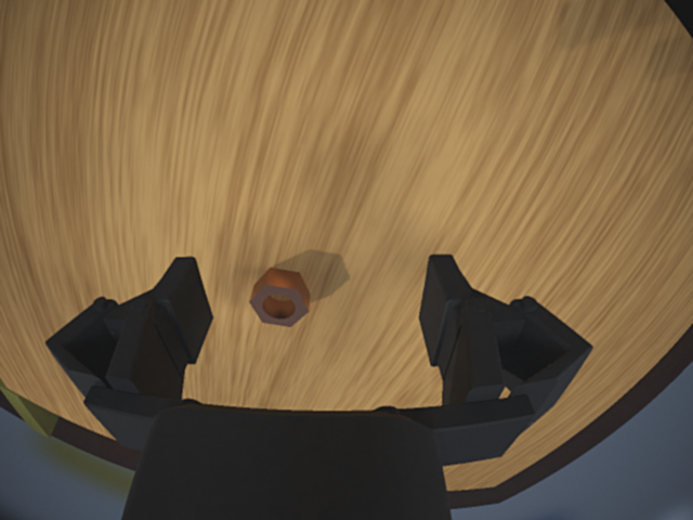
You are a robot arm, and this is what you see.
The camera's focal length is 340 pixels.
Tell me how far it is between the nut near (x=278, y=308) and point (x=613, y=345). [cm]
Best guess: 41 centimeters.
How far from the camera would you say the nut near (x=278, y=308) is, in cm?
Around 26 centimeters.
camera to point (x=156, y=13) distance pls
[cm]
14 centimeters, roughly.
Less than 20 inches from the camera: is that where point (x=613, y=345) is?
yes
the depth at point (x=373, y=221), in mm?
Around 225 millimeters.
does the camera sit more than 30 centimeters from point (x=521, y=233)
no
